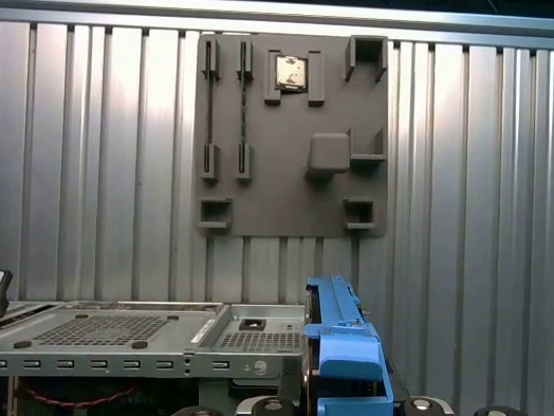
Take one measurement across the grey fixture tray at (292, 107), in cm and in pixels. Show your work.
Actual span ≈ 21.8 cm
Edges: (290, 236), (292, 36)
Span in pixels = √((292 − 290)² + (236 − 36)²) = 200 px
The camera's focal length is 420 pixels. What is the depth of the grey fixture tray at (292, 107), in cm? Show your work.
Distance from the camera = focal length × actual span ÷ span in pixels = 420 × 21.8 ÷ 200 = 45.8 cm
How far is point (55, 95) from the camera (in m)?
0.450
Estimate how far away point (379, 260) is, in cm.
46.5
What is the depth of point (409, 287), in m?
0.466
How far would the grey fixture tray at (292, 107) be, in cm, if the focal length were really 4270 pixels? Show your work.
Distance from the camera = focal length × actual span ÷ span in pixels = 4270 × 21.8 ÷ 200 = 465.4 cm
